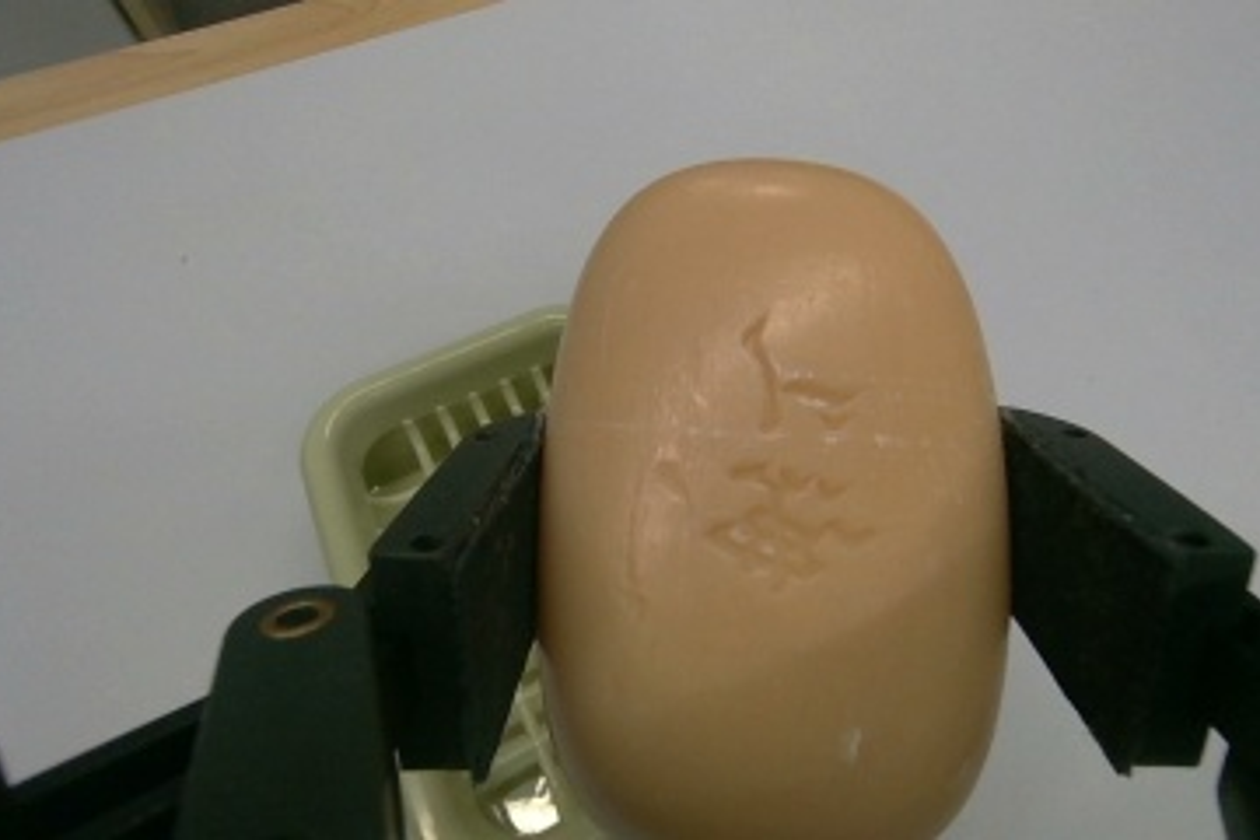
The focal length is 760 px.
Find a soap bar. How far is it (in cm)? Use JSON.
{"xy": [771, 540], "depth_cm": 7.5}
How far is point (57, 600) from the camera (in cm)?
19.1
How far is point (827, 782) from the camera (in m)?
0.07
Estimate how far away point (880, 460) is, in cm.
7.8
